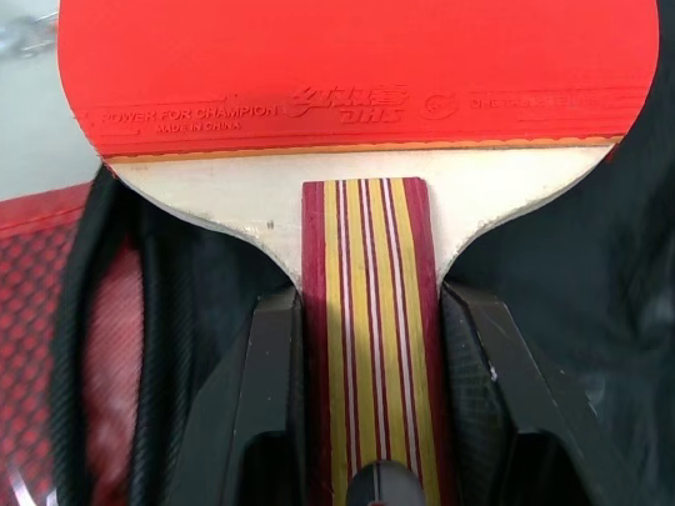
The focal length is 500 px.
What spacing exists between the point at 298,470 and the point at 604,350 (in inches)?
3.62

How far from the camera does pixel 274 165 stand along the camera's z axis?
10.8cm

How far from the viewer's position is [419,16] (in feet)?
0.369

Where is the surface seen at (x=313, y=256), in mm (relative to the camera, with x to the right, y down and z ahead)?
(-5, 1, 92)

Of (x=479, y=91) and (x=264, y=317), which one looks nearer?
(x=264, y=317)

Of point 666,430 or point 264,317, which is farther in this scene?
point 666,430

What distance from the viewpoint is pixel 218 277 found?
0.121m

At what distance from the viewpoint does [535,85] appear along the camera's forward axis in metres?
0.111

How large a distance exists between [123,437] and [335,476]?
5.2cm

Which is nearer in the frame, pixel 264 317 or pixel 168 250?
pixel 264 317

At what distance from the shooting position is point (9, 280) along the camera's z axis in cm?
11.9

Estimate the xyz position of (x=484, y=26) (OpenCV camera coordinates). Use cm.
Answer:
(3.4, -5.2, 11.3)

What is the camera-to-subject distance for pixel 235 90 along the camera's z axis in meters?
0.110

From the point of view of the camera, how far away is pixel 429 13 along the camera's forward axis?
0.370ft

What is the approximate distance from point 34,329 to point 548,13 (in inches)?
5.52

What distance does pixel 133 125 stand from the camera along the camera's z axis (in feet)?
0.353

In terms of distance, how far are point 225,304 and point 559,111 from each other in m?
0.089

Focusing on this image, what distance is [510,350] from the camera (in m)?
0.068

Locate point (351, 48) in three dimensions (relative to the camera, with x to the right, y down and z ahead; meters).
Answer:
(0.003, -0.046, 0.111)

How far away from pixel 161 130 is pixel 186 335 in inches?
1.87

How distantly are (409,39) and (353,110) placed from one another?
2.2 cm
